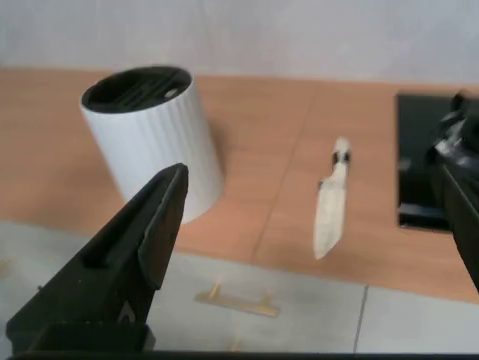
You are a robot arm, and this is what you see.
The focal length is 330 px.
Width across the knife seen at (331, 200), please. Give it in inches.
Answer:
1.8
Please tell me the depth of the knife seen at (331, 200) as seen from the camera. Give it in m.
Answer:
0.495
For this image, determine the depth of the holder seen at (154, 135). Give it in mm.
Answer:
393
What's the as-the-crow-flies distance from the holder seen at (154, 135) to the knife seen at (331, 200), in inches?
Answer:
10.4
